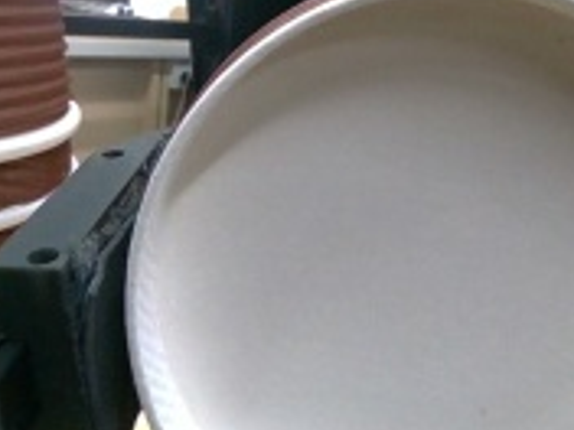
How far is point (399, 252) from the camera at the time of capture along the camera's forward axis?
3.32 inches

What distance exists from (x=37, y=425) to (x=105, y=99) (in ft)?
5.919

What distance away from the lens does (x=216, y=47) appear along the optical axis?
5.157 ft

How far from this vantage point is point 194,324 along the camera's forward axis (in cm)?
8.6

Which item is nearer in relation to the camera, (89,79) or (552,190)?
(552,190)

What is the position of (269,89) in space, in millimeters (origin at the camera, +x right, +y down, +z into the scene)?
(-2, -14, 80)

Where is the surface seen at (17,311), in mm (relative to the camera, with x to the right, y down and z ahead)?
(-27, 10, 74)

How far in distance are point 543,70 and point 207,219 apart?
0.140ft

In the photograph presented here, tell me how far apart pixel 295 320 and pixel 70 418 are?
0.027 m

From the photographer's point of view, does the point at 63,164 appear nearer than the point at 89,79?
Yes

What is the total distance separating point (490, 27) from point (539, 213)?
0.89 inches

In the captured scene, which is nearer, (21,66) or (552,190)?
(552,190)

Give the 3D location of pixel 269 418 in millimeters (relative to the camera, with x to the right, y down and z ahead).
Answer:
(-2, 25, 88)

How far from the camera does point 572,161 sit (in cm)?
8.0

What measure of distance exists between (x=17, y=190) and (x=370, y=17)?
98 mm

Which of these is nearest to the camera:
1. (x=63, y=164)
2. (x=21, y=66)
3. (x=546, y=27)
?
(x=546, y=27)

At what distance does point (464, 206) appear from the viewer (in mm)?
83

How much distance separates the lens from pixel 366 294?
0.086m

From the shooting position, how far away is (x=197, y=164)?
82mm

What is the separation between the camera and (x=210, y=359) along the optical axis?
87mm

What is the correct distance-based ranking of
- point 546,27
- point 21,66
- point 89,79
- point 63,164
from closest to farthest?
point 546,27
point 21,66
point 63,164
point 89,79

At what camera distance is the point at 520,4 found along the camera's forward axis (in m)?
0.074

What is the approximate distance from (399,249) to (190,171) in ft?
0.086
